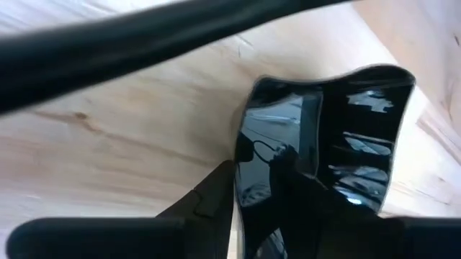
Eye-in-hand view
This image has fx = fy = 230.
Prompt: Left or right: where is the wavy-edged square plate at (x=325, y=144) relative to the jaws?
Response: Right.

